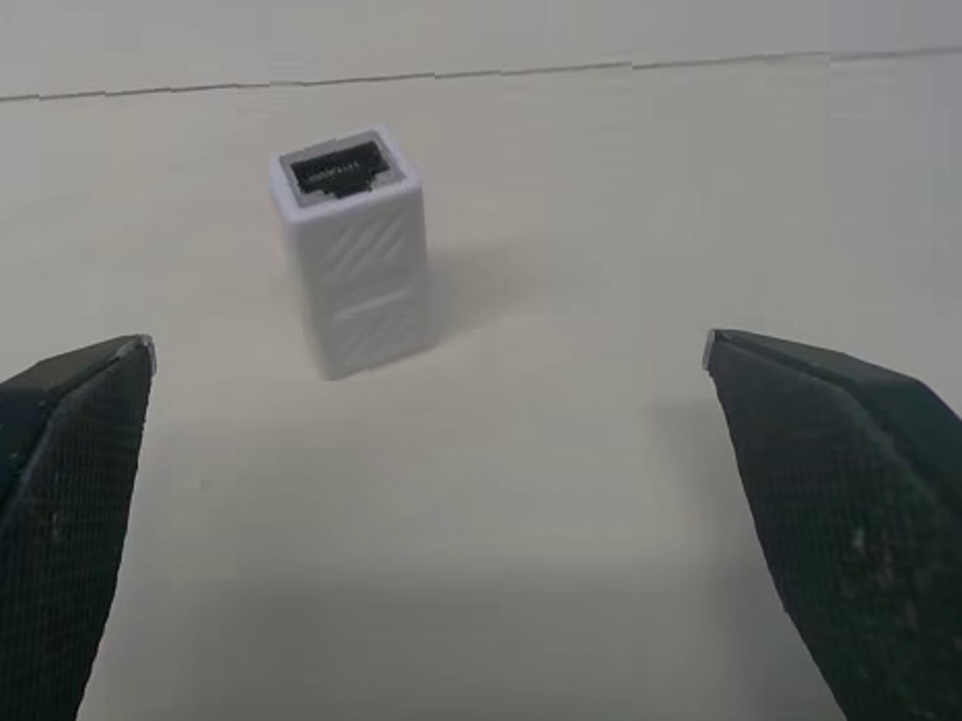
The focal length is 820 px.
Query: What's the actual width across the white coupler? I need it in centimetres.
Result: 2.0 centimetres
